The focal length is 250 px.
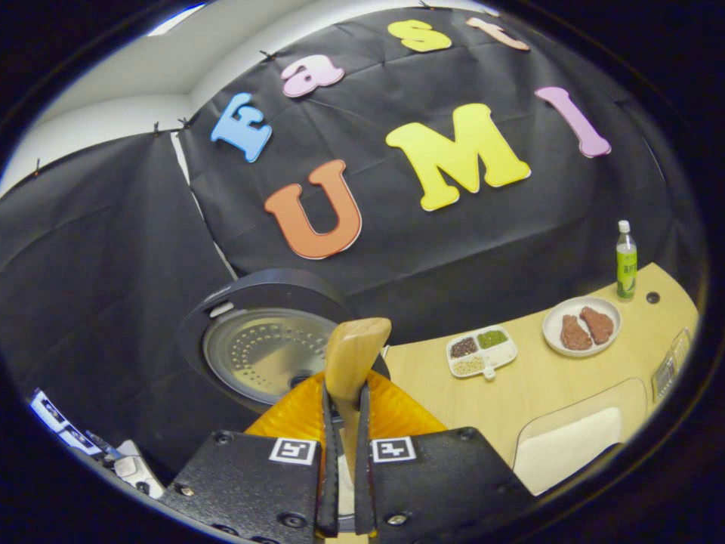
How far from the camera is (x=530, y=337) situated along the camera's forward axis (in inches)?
18.24

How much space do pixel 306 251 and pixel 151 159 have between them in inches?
31.81

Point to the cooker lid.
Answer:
(264, 344)

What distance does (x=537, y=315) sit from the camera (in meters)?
0.523

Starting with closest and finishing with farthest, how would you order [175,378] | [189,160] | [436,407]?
[436,407], [175,378], [189,160]

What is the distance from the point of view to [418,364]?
57.4 cm

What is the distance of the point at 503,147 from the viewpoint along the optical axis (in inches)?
19.96

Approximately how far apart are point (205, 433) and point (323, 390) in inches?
35.28

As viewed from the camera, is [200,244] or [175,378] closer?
[175,378]

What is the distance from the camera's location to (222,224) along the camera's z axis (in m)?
0.767

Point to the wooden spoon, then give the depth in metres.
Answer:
(351, 355), 0.104 metres

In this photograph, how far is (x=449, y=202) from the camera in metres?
0.618

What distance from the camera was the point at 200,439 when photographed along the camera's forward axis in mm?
509

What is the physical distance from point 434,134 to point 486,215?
0.970 ft

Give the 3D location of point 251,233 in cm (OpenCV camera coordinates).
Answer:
(-38.1, -15.3, 76.5)

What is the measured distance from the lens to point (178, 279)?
0.643 m

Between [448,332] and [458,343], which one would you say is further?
[448,332]

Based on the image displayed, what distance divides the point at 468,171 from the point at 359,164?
0.312 meters

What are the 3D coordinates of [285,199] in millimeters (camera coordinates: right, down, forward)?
(-238, -266, 712)

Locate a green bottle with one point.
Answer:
[625, 261]
